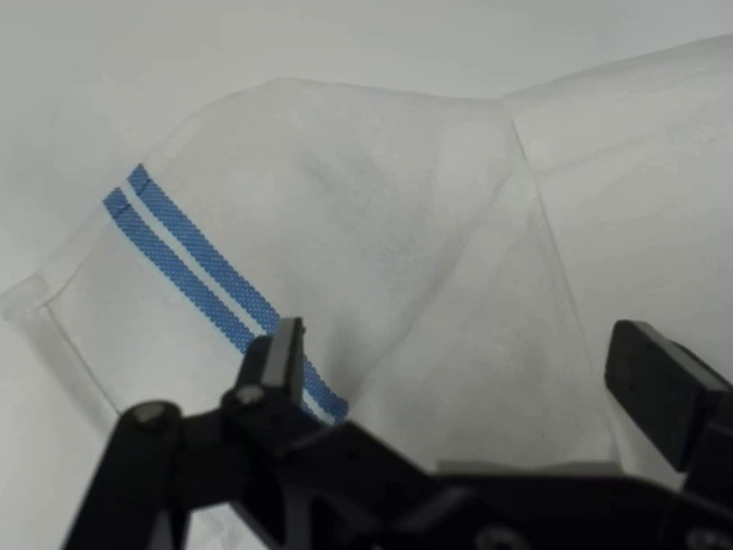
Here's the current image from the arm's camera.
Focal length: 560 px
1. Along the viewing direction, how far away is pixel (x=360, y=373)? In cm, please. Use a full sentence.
The depth of pixel (x=360, y=373) is 19.4 centimetres.
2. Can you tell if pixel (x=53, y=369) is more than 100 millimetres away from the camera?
yes
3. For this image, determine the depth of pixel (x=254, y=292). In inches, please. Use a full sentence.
Along the camera's viewing axis, pixel (x=254, y=292) is 8.3 inches out.
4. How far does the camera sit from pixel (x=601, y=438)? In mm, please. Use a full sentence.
Relative to the camera, pixel (x=601, y=438) sits at a depth of 164 millimetres.
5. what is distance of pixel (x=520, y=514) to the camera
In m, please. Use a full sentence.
Seen from the camera, pixel (x=520, y=514) lies at a depth of 0.089 metres.
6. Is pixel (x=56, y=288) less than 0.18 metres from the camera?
no
